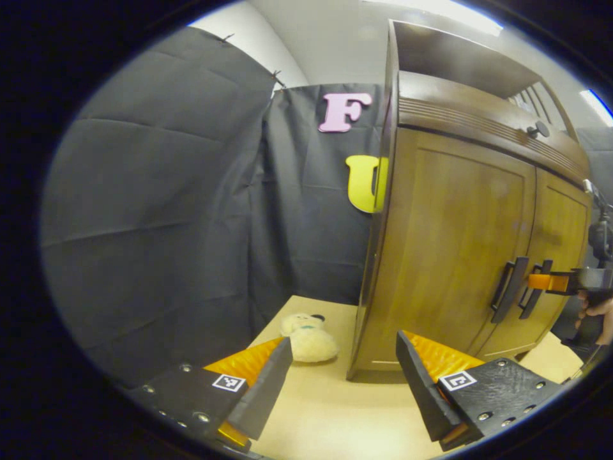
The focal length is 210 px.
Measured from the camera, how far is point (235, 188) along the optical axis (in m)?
1.009

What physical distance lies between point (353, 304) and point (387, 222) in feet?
2.823

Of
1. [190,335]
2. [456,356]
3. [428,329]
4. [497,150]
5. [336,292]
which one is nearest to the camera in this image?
[456,356]

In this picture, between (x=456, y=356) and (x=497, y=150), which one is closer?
(x=456, y=356)

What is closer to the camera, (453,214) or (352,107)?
(453,214)

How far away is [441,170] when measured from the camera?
10.50 inches

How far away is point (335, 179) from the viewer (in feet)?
3.466

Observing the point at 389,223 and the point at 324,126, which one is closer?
the point at 389,223

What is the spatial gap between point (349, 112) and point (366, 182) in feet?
1.893

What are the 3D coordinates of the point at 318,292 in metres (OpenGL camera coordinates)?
(0.060, -0.388, -1.061)

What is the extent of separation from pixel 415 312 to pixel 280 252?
0.877m

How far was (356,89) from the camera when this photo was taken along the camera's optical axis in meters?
1.068

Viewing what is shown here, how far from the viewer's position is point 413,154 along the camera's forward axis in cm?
27.7

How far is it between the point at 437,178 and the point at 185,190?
2.876ft

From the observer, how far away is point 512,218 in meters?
0.229

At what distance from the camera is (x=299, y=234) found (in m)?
1.082

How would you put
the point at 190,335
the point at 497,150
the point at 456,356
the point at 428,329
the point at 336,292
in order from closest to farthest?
1. the point at 456,356
2. the point at 497,150
3. the point at 428,329
4. the point at 190,335
5. the point at 336,292

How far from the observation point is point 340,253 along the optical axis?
1033 mm

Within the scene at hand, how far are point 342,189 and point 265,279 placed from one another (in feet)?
2.318

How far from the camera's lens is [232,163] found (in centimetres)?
97.3

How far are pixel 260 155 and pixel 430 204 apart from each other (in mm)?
1085

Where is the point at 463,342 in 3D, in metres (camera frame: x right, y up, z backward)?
(0.341, -0.292, -0.288)

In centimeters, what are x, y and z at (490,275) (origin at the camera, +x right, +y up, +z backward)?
(34.3, -9.8, -25.9)
